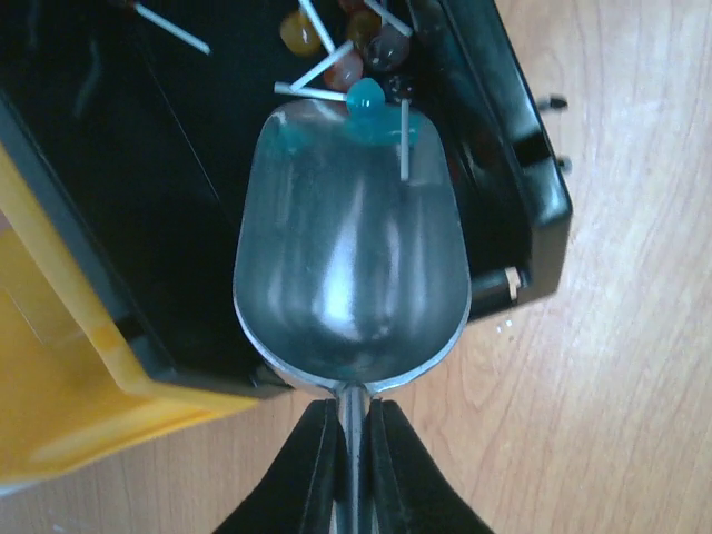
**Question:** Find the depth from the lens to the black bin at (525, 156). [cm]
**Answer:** Approx. 9.0 cm.

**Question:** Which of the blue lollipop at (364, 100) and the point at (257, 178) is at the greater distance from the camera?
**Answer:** The blue lollipop at (364, 100).

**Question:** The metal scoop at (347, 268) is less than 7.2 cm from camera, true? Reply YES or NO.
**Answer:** NO.

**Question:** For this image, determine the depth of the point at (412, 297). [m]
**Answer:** Approx. 0.114 m.

